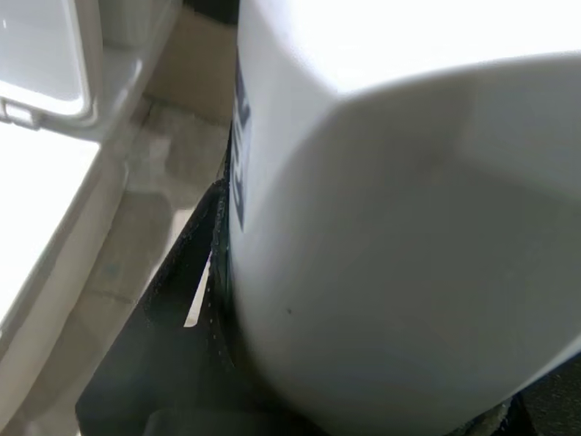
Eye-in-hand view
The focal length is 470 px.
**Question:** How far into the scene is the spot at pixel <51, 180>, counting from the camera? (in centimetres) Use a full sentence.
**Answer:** The range from the camera to the spot at pixel <51, 180> is 36.1 cm.

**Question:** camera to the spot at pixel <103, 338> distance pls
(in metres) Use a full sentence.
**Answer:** In this image, the depth of the spot at pixel <103, 338> is roughly 0.708 m.

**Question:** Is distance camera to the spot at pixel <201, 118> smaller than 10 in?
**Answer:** no

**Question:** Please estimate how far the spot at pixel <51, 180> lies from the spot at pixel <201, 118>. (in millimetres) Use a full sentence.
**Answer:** The spot at pixel <51, 180> and the spot at pixel <201, 118> sit about 530 mm from each other.

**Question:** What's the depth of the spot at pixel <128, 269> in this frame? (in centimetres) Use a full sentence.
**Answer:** In this image, the depth of the spot at pixel <128, 269> is roughly 75.8 cm.

